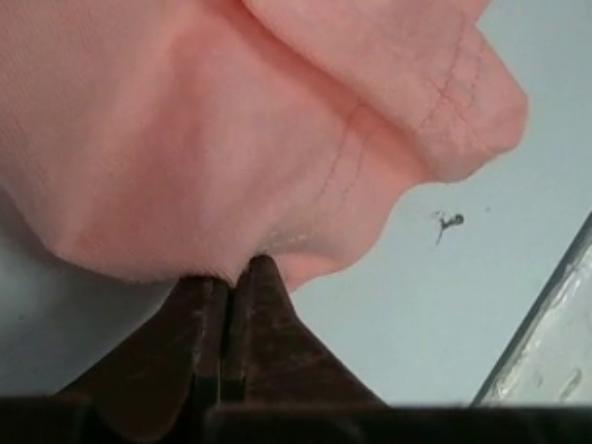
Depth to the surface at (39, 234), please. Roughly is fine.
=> Roughly 12 centimeters from the viewpoint.
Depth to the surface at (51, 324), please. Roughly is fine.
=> Roughly 14 centimeters from the viewpoint.
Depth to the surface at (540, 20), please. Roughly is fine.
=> Roughly 22 centimeters from the viewpoint.
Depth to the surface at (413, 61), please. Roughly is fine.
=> Roughly 16 centimeters from the viewpoint.
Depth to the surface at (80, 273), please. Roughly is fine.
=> Roughly 14 centimeters from the viewpoint.
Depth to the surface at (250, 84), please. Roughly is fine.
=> Roughly 14 centimeters from the viewpoint.
